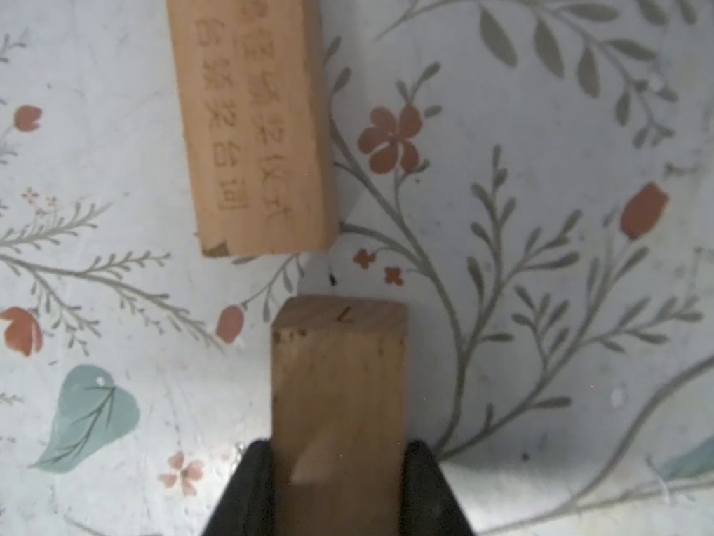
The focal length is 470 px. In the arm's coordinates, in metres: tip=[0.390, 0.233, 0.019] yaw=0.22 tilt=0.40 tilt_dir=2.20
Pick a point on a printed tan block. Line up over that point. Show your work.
Printed tan block: at (246, 28)
Where the gripper would land: (346, 469)
Offset right in the image ≈ -0.016 m
Offset up in the image ≈ 0.078 m
Image right, in the arm's axes = (cos(yaw), sin(yaw)) = (cos(0.22), sin(0.22)) = (0.976, 0.218)
Image up, in the arm's axes = (-sin(yaw), cos(yaw)) = (-0.218, 0.976)
Move = offset right · image right + offset up · image up = -0.016 · (0.976, 0.218) + 0.078 · (-0.218, 0.976) = (-0.033, 0.073) m
Goal = tip + move = (0.390, 0.233) + (-0.033, 0.073) = (0.357, 0.306) m
Length of the move = √((-0.033)² + 0.073²) = 0.080 m
Lined up to begin with (within 0.02 m)? 0.080 ≥ 0.02, so no
